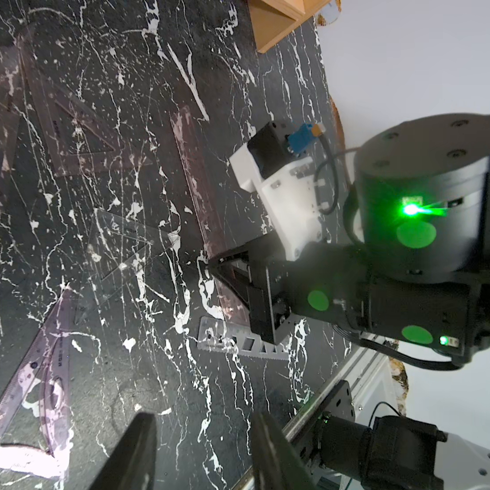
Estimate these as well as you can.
Operator: I want to touch the reddish straight ruler at [196, 175]. How should I move, in my own frame? A rough figure will do.
Robot: left by 10 mm; up by 20 mm; forward by 260 mm
Operator: Robot hand: nearer to the toothed strip at [233, 341] or to the purple set square at [31, 395]?
a) the purple set square b) the toothed strip
Robot: a
